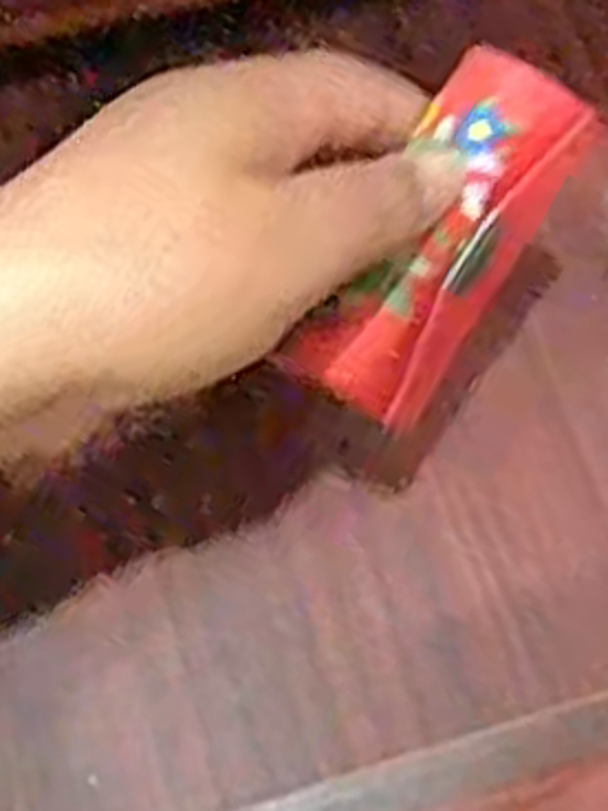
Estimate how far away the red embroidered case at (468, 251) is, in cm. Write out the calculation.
Endpoints: (542, 72), (334, 403)
Real size ≈ 9.2 cm
Size in pixels = sqrt((542 - 334)^2 + (403 - 72)^2) = 391 px
Focal length ≈ 1480 px
Depth = focal length * real size / size in pixels = 1480 * 9.2 / 391 = 34.8 cm
